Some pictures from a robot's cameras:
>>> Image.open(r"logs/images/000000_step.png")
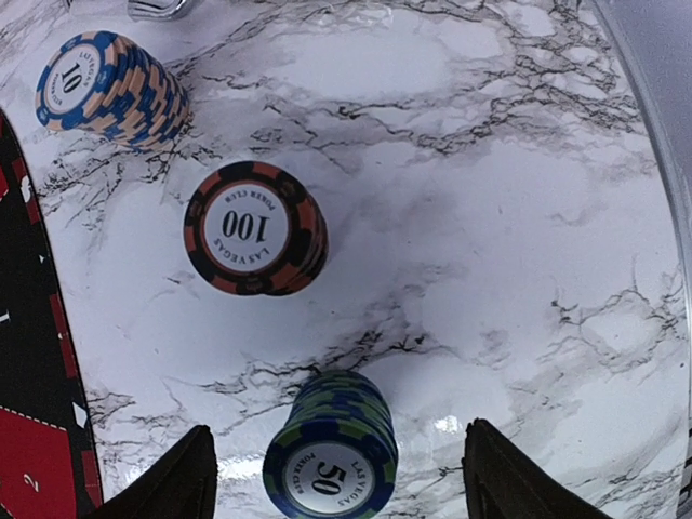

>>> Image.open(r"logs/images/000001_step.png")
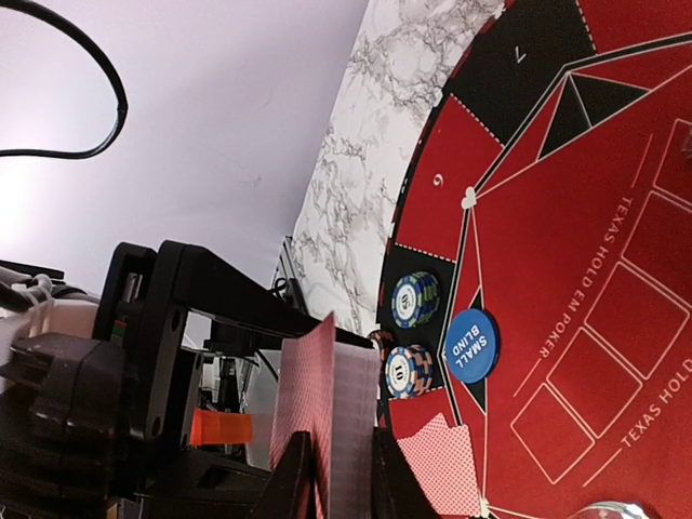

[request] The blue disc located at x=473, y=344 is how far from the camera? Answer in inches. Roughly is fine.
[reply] 9 in
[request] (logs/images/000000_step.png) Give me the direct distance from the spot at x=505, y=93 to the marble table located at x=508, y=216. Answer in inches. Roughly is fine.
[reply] 2 in
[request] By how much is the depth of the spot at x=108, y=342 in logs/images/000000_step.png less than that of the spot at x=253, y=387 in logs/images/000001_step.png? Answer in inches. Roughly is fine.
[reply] 26 in
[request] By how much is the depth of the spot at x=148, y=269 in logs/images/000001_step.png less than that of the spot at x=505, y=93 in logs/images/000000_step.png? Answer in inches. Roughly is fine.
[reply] 1 in
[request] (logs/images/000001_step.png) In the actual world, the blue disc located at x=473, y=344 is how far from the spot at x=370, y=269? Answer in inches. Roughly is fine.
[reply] 7 in
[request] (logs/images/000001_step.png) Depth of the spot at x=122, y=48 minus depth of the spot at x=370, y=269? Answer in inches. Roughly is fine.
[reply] 3 in
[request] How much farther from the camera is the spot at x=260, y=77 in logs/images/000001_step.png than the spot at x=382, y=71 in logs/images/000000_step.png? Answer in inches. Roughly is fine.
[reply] 16 in
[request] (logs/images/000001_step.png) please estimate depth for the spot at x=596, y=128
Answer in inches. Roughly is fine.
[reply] 6 in
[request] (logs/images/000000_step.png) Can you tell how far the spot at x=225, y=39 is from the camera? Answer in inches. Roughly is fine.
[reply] 6 in
